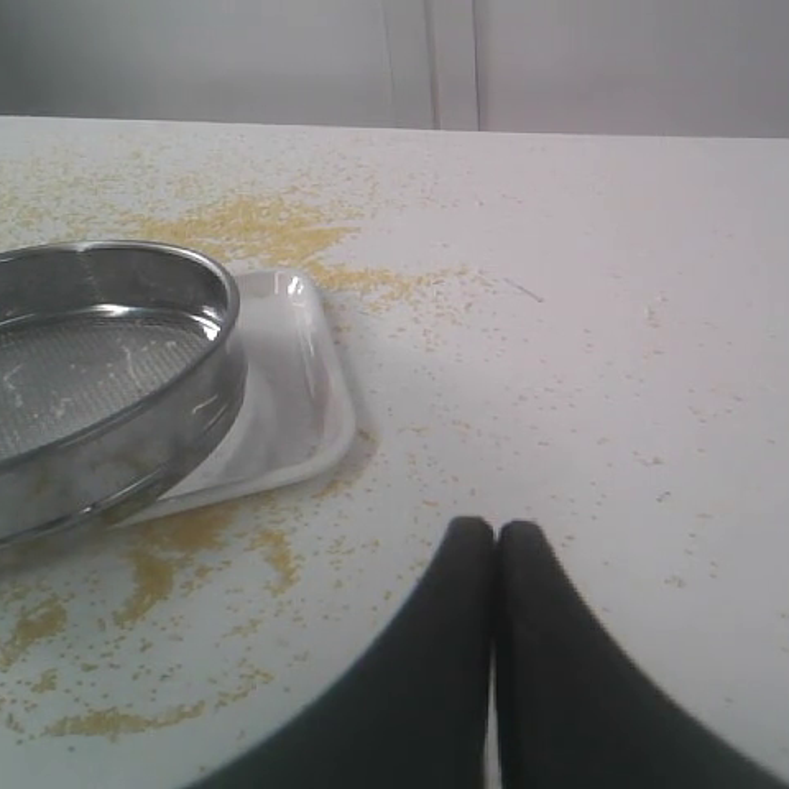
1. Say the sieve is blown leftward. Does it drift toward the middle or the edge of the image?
the edge
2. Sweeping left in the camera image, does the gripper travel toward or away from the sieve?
toward
